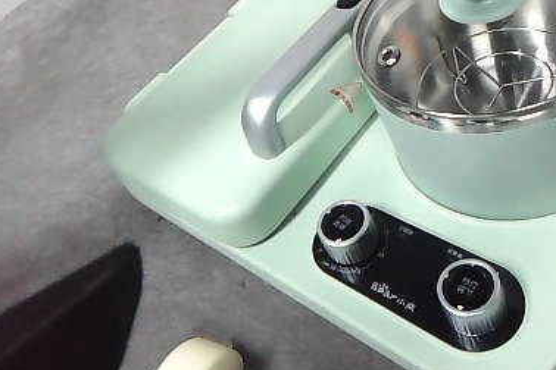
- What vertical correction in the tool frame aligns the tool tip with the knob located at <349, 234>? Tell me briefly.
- It's 0.14 m down.
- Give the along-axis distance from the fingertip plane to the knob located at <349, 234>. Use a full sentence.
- The approach depth from the fingertips to the knob located at <349, 234> is about 0.22 m.
